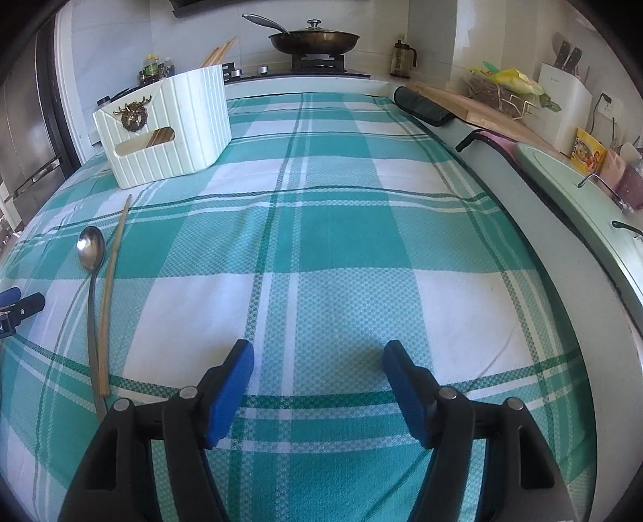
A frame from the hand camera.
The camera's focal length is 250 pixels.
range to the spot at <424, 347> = 12.1 cm
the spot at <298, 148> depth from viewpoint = 27.7 cm
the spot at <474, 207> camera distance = 19.9 cm
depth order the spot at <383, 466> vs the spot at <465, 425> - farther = the spot at <383, 466>
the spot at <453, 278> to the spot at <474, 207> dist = 10.5 cm
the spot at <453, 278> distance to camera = 14.9 cm
